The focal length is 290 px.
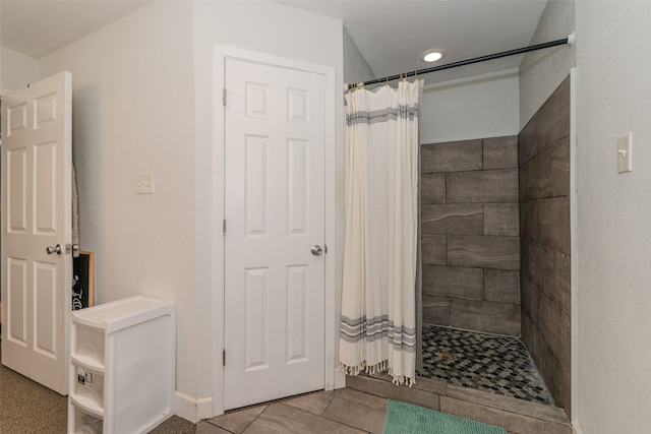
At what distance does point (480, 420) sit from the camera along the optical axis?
1.59 metres

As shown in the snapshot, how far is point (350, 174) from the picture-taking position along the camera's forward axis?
1.87 m

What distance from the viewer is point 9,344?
2.15m

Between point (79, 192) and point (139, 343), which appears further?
point (79, 192)

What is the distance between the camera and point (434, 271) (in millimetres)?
2939

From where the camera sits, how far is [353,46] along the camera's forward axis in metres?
2.23

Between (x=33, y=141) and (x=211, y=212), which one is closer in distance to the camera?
(x=211, y=212)

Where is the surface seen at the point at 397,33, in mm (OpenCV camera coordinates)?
(535, -1375, 2141)

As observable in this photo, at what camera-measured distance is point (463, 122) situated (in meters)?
2.87

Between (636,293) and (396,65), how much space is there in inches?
94.1

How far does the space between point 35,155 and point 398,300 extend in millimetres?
2667

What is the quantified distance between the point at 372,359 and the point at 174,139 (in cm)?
184

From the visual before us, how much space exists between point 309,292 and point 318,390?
0.65m

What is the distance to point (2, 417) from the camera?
1.64m

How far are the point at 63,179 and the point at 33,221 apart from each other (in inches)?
19.3

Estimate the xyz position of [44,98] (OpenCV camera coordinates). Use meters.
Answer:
(-1.92, -0.81, 1.96)

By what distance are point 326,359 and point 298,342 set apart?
222mm

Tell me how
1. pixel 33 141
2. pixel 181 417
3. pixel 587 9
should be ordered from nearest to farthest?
pixel 587 9, pixel 181 417, pixel 33 141

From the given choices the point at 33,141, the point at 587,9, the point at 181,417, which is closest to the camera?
the point at 587,9

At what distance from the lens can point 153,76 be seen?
179 centimetres

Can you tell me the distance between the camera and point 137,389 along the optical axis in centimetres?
153

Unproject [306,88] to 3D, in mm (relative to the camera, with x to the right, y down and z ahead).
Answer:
(-121, -823, 1841)

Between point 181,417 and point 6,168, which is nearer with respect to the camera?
point 181,417
